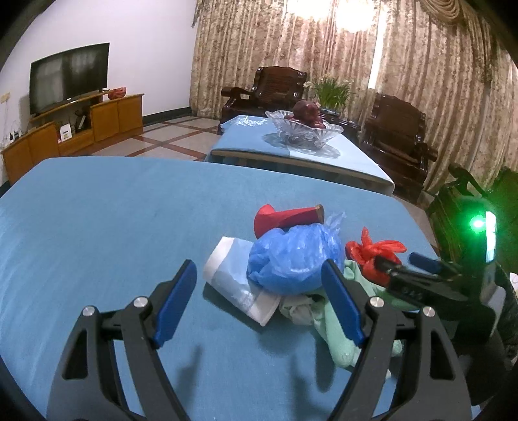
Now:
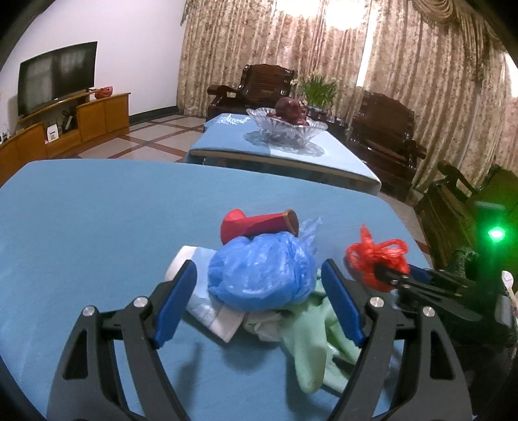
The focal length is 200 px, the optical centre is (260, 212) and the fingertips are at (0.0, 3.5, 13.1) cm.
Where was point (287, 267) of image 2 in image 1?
[324, 252]
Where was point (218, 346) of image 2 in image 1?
[253, 331]
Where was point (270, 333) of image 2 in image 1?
[303, 316]
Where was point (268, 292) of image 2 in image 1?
[309, 273]
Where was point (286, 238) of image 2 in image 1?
[318, 228]
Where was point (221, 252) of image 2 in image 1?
[262, 239]
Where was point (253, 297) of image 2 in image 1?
[296, 278]
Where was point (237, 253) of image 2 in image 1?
[278, 240]
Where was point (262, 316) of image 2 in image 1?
[296, 300]
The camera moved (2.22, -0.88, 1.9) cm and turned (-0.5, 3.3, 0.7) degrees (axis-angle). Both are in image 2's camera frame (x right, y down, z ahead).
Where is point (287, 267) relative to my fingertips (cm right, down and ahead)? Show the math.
In image 1: (324, 252)
Lens distortion: too large to triangulate
Depth by eye ≈ 13.8 cm
Right of the camera ≈ 2.0 cm
Down from the camera ≈ 3.9 cm
From the fingertips = (right, down, depth) − fingertips = (2.0, 3.9, 13.8) − (0.0, 3.5, 13.1) = (2.0, 0.4, 0.7) cm
Between the fingers? maybe
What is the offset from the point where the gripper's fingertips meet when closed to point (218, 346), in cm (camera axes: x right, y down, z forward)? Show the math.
In image 1: (253, 331)
Lens distortion: too large to triangulate
Depth by eye ≈ 14.8 cm
Right of the camera ≈ -3.8 cm
Down from the camera ≈ 12.1 cm
From the fingertips = (right, down, depth) − fingertips = (-3.8, 12.1, 14.8) − (0.0, 3.5, 13.1) = (-3.8, 8.6, 1.7) cm
Between the fingers? no
